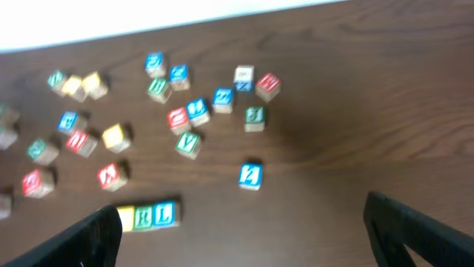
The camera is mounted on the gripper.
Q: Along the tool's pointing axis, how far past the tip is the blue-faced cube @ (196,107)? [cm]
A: Around 31.5 cm
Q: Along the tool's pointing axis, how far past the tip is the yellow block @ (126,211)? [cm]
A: Around 20.0 cm
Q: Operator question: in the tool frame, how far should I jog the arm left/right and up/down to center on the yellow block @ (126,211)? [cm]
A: Left by 16.1 cm / down by 18.1 cm
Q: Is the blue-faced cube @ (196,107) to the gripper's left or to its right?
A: Left
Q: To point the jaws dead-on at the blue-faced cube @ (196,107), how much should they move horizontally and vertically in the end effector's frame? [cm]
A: Left by 6.6 cm / down by 6.0 cm
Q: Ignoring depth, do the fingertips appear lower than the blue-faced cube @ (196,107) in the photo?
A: Yes
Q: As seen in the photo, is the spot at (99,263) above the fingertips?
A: No
